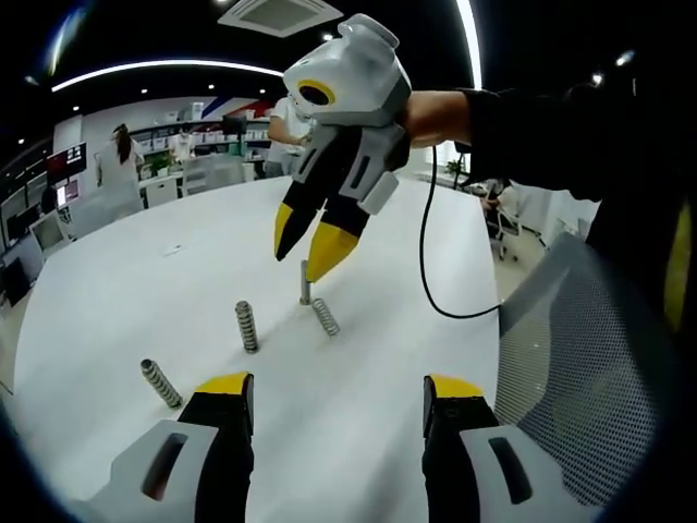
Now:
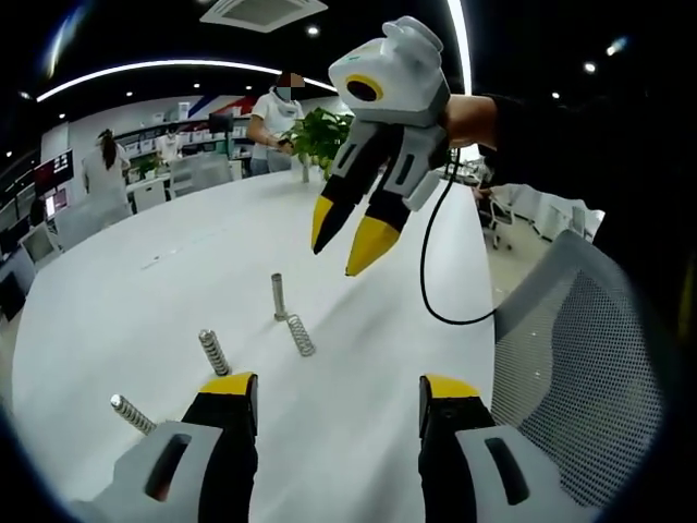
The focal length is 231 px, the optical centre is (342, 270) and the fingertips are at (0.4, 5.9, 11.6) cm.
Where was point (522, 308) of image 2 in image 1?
[524, 305]
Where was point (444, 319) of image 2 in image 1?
[451, 313]
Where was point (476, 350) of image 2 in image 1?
[480, 347]
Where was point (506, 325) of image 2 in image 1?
[510, 319]
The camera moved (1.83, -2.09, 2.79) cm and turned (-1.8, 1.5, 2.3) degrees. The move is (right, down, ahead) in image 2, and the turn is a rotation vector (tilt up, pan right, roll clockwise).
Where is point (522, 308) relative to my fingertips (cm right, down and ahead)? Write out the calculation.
Same point in image 1: (524, 305)
Lens distortion: too large to triangulate
Depth ≈ 23.7 cm
Right of the camera ≈ 24.0 cm
Down from the camera ≈ 5.1 cm
Offset = (right, down, depth) - fingertips = (24.0, 5.1, 23.7) - (0.4, 5.9, 11.6) = (23.6, -0.8, 12.1) cm
Would the fingertips close on that exact spot? no
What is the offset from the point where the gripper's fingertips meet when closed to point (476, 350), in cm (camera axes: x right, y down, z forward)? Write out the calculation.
Same point in image 1: (480, 347)
Lens distortion: too large to triangulate
Depth ≈ 22.5 cm
Right of the camera ≈ 15.6 cm
Down from the camera ≈ 9.3 cm
Offset = (right, down, depth) - fingertips = (15.6, 9.3, 22.5) - (0.4, 5.9, 11.6) = (15.2, 3.4, 10.9) cm
Would the fingertips close on that exact spot? no
